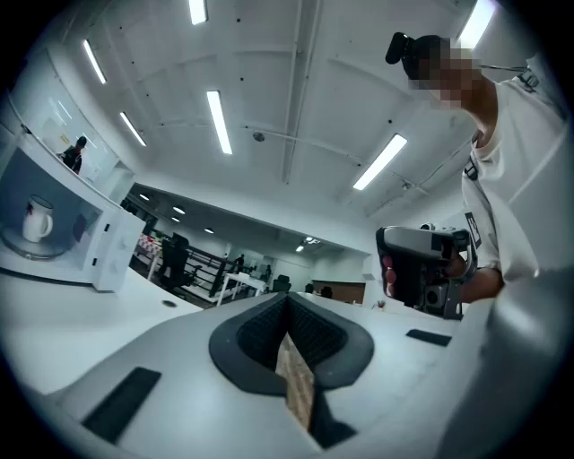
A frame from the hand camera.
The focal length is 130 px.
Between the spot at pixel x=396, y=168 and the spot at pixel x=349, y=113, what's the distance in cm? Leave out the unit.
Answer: 137
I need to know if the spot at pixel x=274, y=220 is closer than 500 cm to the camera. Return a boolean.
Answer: True
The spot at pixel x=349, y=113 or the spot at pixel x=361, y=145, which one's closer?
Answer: spot at pixel x=349, y=113
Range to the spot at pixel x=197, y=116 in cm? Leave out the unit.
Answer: 234
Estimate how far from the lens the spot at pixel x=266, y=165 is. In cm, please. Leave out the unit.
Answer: 340
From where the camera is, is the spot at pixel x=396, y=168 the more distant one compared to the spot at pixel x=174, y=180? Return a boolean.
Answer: False
